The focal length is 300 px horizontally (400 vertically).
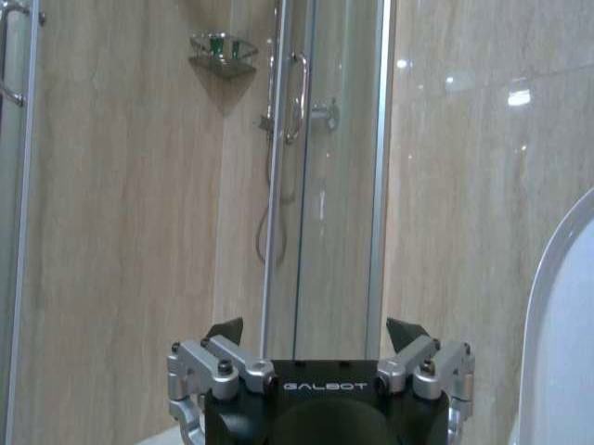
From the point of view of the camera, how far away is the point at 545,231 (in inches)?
27.95

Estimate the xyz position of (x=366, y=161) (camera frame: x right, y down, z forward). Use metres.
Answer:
(0.222, -0.164, 1.014)

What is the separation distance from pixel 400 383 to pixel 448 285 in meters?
0.803

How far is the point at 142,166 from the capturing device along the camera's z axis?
4.034 ft

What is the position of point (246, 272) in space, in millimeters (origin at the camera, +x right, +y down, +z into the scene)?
(-232, 147, 1311)

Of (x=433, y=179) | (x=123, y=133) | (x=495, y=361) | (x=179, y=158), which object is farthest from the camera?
(x=179, y=158)

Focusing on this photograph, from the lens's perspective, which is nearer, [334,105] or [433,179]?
[433,179]

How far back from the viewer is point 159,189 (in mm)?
1279

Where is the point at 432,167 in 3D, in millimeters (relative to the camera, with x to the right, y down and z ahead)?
(388, -131, 886)

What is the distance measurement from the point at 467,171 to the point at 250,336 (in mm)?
899

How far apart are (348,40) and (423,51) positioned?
255 mm

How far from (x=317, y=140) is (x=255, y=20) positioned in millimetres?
678

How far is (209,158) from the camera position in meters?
1.455

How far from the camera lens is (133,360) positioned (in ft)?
3.969

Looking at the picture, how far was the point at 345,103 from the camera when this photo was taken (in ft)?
3.531

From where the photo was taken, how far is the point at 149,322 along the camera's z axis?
1.254m

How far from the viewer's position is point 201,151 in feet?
4.675

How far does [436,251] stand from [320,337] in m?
0.451

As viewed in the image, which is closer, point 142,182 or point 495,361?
point 495,361

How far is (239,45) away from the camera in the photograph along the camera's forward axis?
4.570ft

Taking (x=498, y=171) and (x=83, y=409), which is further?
(x=83, y=409)

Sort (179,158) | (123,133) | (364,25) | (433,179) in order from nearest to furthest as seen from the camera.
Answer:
(433,179), (364,25), (123,133), (179,158)

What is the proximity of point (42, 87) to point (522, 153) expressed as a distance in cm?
141.0
